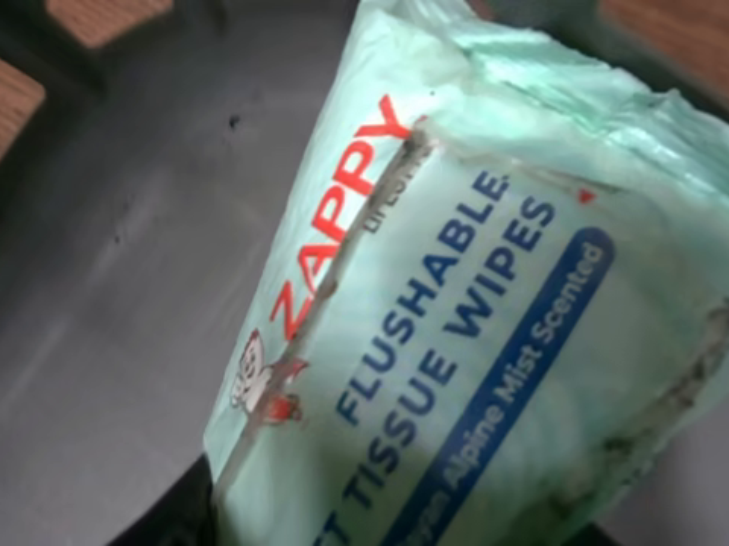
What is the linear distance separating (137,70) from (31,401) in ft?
0.256

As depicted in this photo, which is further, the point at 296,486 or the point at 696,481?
the point at 696,481

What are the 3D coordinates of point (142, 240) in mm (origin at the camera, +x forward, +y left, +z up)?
(113, 51, 7)

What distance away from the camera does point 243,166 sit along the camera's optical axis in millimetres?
116

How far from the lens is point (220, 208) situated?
116 mm

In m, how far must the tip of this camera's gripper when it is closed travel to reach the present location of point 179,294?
0.056

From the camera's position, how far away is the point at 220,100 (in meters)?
0.112

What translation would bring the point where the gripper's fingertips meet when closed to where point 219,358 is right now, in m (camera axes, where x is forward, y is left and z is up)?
(0.021, 0.034, 0.014)

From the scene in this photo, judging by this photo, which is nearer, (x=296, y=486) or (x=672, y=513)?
(x=296, y=486)

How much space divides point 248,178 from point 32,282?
0.053 metres

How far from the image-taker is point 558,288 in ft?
0.197

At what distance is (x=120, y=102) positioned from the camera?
0.349ft

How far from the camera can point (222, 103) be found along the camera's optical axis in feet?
0.368

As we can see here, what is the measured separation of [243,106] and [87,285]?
0.177ft

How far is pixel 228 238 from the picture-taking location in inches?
4.61

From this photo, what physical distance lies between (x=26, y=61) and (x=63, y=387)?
69 mm

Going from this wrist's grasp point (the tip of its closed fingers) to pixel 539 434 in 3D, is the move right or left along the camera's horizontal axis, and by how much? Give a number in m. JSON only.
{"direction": "right", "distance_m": 0.022}

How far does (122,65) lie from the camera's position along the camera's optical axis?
10.3cm

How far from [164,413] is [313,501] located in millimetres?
70

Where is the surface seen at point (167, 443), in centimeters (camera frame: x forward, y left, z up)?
(11.7, 4.7, -4.1)

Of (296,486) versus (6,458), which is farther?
(6,458)

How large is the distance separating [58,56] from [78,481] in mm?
93

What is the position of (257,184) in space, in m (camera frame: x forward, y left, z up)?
(0.117, 0.025, 0.021)

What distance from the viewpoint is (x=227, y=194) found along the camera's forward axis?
0.380ft

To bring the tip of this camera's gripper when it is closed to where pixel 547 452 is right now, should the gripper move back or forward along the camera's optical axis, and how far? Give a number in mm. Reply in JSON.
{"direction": "back", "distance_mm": 36}
